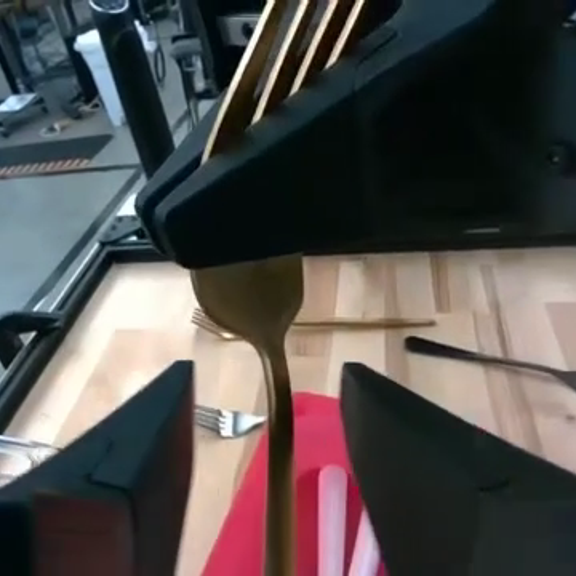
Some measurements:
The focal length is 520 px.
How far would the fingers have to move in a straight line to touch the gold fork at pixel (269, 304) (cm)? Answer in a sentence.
Distance from the claw tips to the gold fork at pixel (269, 304) is estimated at 1.7 cm.
